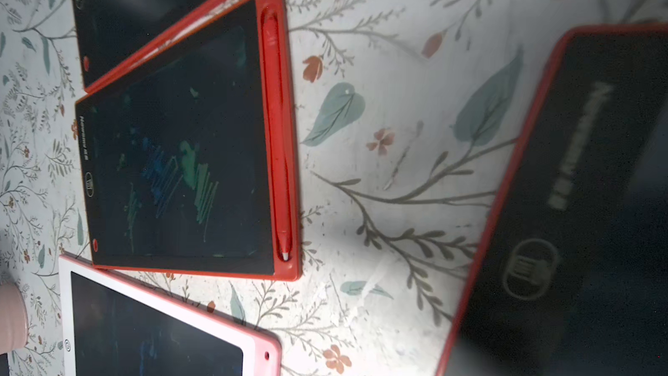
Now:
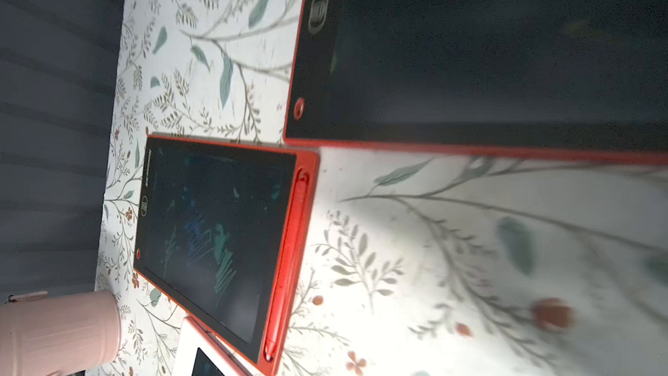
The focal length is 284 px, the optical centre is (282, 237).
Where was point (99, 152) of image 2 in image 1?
out of view
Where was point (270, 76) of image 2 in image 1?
[68, 38]
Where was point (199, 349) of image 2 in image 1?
[71, 274]
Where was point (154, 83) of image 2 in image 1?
[6, 81]
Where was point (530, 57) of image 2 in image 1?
out of view
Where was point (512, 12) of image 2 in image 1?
out of view
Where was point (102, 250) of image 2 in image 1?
out of view
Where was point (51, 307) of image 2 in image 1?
out of view
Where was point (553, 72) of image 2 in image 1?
out of view
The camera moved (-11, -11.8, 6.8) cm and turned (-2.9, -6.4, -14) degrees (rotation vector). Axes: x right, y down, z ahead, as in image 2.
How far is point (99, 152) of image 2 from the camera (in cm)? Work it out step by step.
Match in image 1: out of view, so can't triangulate
Depth by eye ≈ 41.7 cm
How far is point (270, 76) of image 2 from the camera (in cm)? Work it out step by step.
Match in image 1: (68, 38)
Lens distortion: small, but non-square pixels can throw off triangulation
Depth by eye ≈ 19.9 cm
